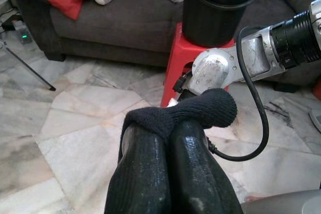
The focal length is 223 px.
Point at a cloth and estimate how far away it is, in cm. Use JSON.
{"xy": [188, 111], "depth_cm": 8.7}
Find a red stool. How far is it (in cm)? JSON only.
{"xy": [188, 54], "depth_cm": 94.6}
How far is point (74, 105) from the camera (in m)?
1.274
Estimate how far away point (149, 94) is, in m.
1.395
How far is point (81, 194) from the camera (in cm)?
93.7
